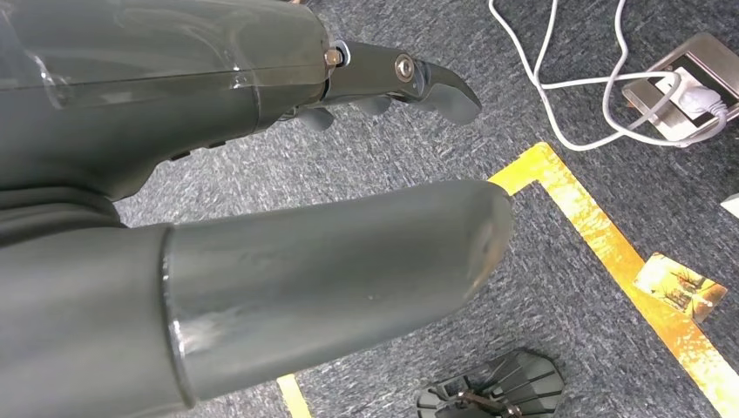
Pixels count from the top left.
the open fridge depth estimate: Not in the image.
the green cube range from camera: No green cube visible.
